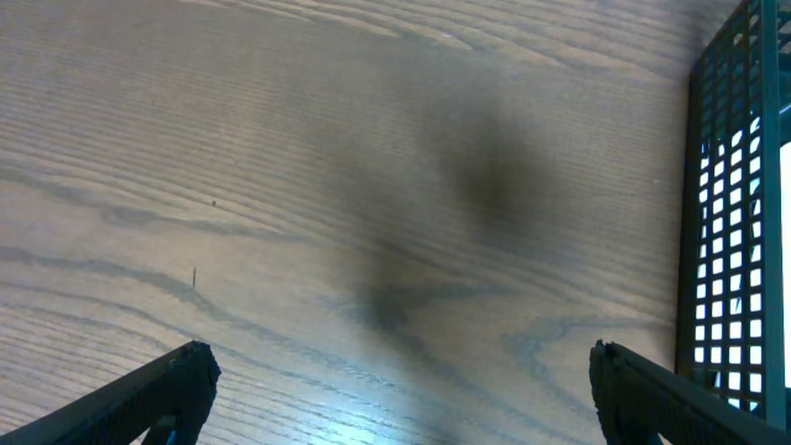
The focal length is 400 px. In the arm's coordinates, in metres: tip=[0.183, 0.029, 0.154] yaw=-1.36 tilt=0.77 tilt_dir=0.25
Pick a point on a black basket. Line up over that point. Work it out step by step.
Black basket: pixel (729, 339)
Where the gripper would land: (405, 358)
Offset right in the picture ≈ 0.161 m
Offset up in the picture ≈ 0.011 m
Picture right, in the arm's axes = (cos(yaw), sin(yaw)) = (cos(-1.36), sin(-1.36)) = (0.209, -0.978)
Picture up, in the arm's axes = (-sin(yaw), cos(yaw)) = (0.978, 0.209)
Move = offset right × picture right + offset up × picture up = 0.161 × (0.209, -0.978) + 0.011 × (0.978, 0.209) = (0.044, -0.155) m
New position = tip + move = (0.183, 0.029) + (0.044, -0.155) = (0.227, -0.126) m
Distance to move = √(0.044² + (-0.155)²) = 0.161 m
Already lined up (within 0.02 m)? 0.161 ≥ 0.02, so no
